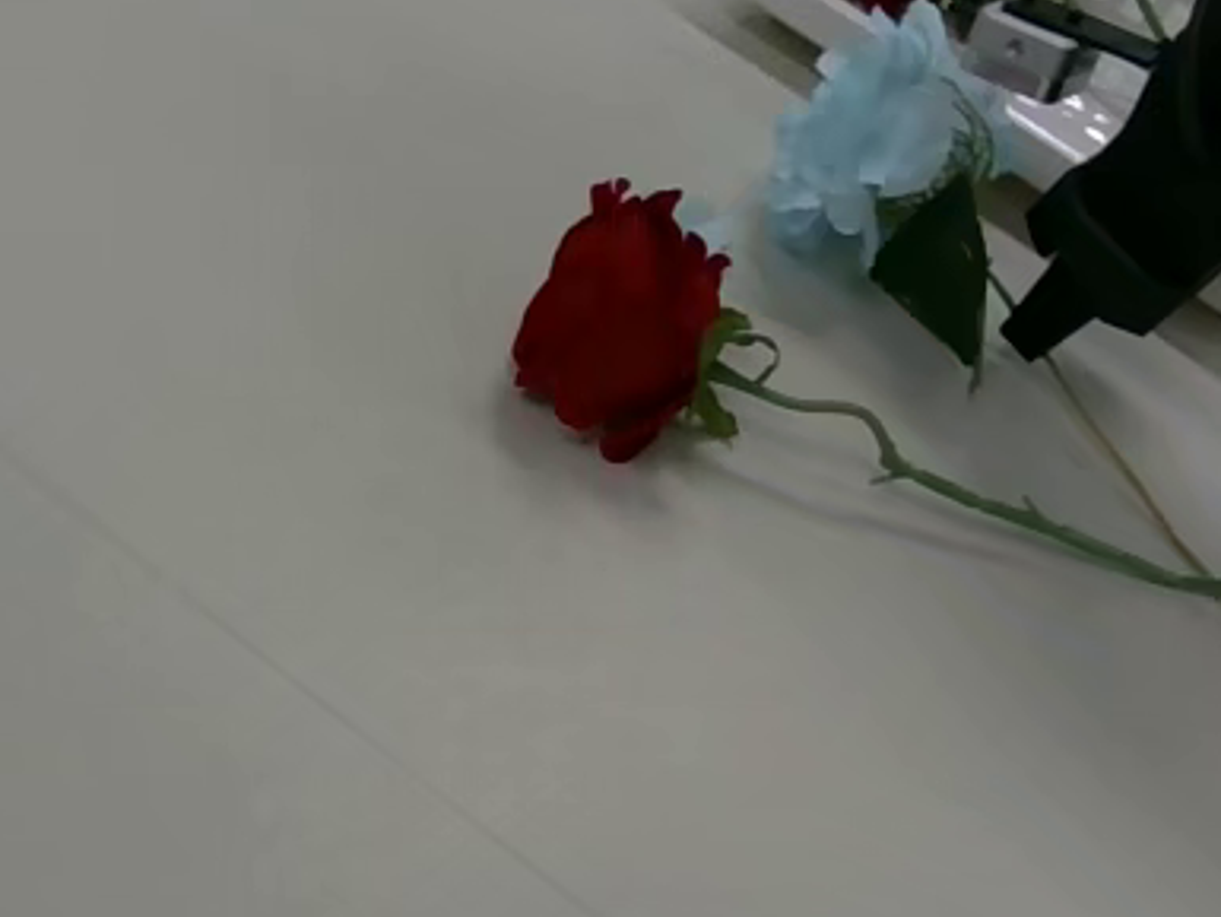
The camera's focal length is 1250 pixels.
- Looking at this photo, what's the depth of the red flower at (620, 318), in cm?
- 40.7 cm.
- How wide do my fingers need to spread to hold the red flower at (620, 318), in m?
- 0.057 m.
